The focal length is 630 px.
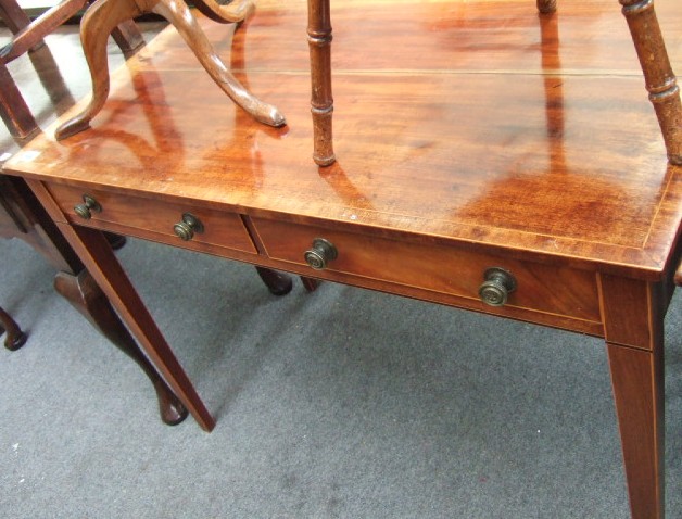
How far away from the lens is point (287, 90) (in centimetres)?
91

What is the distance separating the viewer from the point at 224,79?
2.99 feet

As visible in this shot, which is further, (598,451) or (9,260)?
(9,260)

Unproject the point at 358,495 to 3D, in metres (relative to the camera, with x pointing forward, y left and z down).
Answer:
(1.16, -0.03, 0.43)

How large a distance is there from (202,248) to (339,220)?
0.29 metres

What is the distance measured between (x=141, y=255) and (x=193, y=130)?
1116 millimetres

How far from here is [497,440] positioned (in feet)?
3.88

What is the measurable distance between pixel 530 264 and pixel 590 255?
2.7 inches

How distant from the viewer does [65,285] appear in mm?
1124

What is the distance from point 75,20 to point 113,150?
2.45 feet

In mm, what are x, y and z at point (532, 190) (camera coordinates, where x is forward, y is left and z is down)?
(617, -187, -67)

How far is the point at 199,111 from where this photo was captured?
37.2 inches

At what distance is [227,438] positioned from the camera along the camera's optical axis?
1.33 metres

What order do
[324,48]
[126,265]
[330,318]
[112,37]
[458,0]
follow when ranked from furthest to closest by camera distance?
1. [126,265]
2. [330,318]
3. [112,37]
4. [458,0]
5. [324,48]

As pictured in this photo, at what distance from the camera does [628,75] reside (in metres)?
0.72

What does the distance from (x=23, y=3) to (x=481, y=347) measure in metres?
1.41

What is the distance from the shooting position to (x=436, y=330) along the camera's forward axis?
1.42 m

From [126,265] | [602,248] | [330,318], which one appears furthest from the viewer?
[126,265]

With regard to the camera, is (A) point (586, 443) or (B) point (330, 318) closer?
(A) point (586, 443)

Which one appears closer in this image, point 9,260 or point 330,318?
point 330,318

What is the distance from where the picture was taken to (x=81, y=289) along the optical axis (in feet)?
3.64

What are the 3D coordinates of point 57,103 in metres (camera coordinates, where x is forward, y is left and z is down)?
(1.13, 0.51, -0.28)

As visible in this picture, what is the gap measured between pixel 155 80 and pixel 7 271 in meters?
1.22
